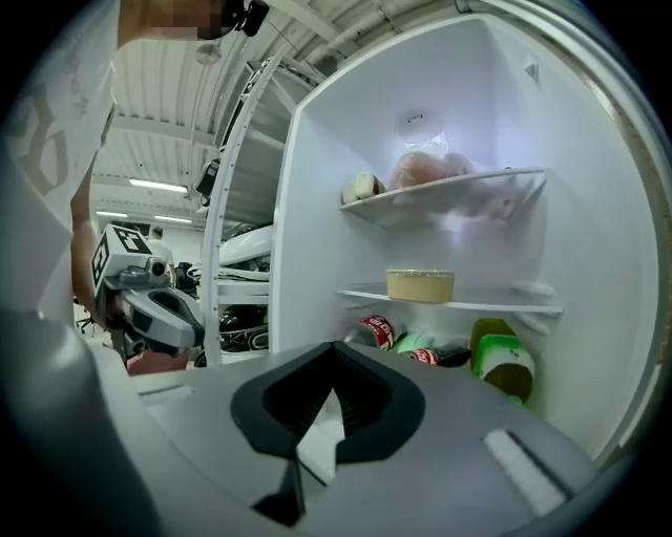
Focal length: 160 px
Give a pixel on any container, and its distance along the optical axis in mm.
(420, 285), 222 mm
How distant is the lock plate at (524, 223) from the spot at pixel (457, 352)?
I can't tell, because I don't see any lock plate.
